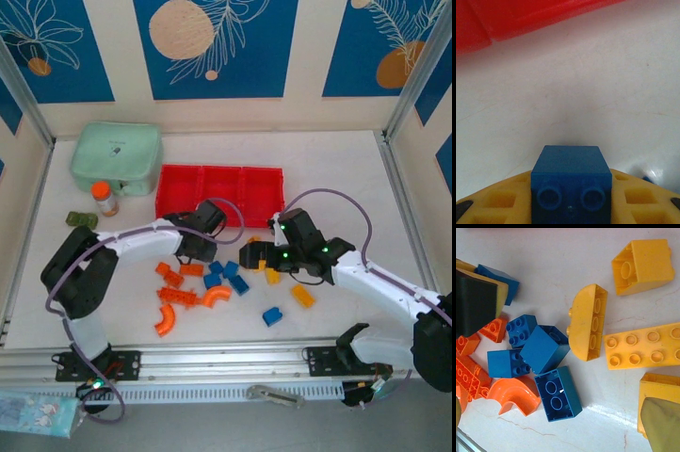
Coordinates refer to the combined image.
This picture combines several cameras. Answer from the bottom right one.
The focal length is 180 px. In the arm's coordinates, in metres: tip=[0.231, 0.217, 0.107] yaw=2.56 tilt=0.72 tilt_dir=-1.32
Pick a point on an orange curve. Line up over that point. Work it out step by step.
Orange curve: pixel (514, 396)
Spot straight below the gripper: (605, 375)
Gap right in the picture ≈ -0.108 m
Gap up in the picture ≈ -0.038 m
Picture right, in the arm's axes = (cos(yaw), sin(yaw)) = (cos(2.56), sin(2.56)) = (-0.836, 0.549)
Picture up, in the arm's axes = (-sin(yaw), cos(yaw)) = (-0.549, -0.836)
Move = gap right * picture right + gap up * picture up = -0.108 * (-0.836, 0.549) + (-0.038) * (-0.549, -0.836) = (0.111, -0.028) m
Target = tip + move = (0.231, 0.217) + (0.111, -0.028) = (0.342, 0.189) m
Length of the move = sqrt(0.111^2 + (-0.028)^2) = 0.114 m
Lined up already (within 0.02 m)? 0.114 >= 0.02, so no
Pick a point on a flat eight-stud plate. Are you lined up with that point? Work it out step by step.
Flat eight-stud plate: pixel (647, 345)
Spot straight below the gripper: (605, 375)
Gap right in the picture ≈ 0.036 m
Gap up in the picture ≈ 0.029 m
Picture right, in the arm's axes = (cos(yaw), sin(yaw)) = (cos(2.56), sin(2.56)) = (-0.836, 0.549)
Picture up, in the arm's axes = (-sin(yaw), cos(yaw)) = (-0.549, -0.836)
Move = gap right * picture right + gap up * picture up = 0.036 * (-0.836, 0.549) + 0.029 * (-0.549, -0.836) = (-0.046, -0.004) m
Target = tip + move = (0.231, 0.217) + (-0.046, -0.004) = (0.185, 0.213) m
Length of the move = sqrt((-0.046)^2 + (-0.004)^2) = 0.046 m
Lined up (within 0.02 m)? 0.046 >= 0.02, so no
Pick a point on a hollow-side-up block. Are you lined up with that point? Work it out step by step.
Hollow-side-up block: pixel (642, 265)
Spot straight below the gripper: (605, 375)
Gap right in the picture ≈ 0.035 m
Gap up in the picture ≈ 0.085 m
Picture right, in the arm's axes = (cos(yaw), sin(yaw)) = (cos(2.56), sin(2.56)) = (-0.836, 0.549)
Picture up, in the arm's axes = (-sin(yaw), cos(yaw)) = (-0.549, -0.836)
Move = gap right * picture right + gap up * picture up = 0.035 * (-0.836, 0.549) + 0.085 * (-0.549, -0.836) = (-0.076, -0.052) m
Target = tip + move = (0.231, 0.217) + (-0.076, -0.052) = (0.155, 0.165) m
Length of the move = sqrt((-0.076)^2 + (-0.052)^2) = 0.092 m
Lined up (within 0.02 m)? 0.092 >= 0.02, so no
